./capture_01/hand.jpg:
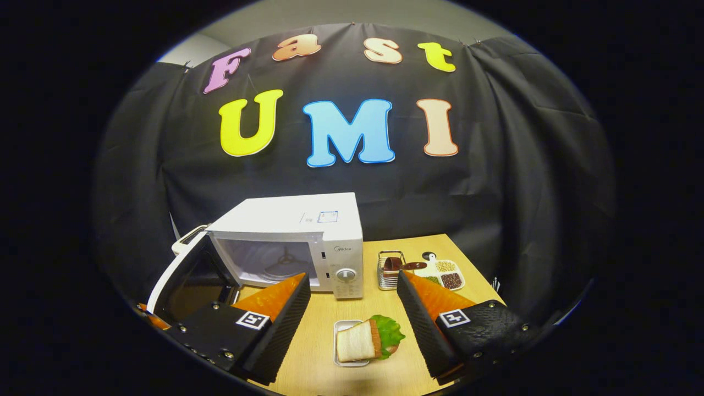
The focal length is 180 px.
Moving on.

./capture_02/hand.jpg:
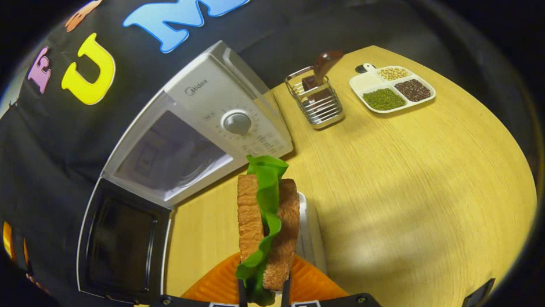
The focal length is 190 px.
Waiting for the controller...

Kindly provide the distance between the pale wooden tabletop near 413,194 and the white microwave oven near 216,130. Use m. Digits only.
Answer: 0.310
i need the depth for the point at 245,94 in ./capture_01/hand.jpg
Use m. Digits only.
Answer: 0.525
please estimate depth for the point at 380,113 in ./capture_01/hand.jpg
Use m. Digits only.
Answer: 0.629
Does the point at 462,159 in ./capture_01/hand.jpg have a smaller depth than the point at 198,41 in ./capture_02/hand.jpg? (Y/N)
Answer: N
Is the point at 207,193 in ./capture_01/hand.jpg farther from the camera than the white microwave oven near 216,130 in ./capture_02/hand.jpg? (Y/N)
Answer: Y
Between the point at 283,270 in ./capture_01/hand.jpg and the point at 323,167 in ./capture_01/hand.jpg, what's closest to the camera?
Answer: point at 283,270 in ./capture_01/hand.jpg
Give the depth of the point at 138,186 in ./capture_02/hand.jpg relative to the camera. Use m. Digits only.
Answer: 0.394
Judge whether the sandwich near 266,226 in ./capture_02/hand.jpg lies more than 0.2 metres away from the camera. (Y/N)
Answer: N
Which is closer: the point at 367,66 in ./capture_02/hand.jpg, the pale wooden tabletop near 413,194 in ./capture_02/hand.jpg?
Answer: pale wooden tabletop near 413,194 in ./capture_02/hand.jpg
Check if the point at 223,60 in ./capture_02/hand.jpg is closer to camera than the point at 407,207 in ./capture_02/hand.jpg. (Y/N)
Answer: N
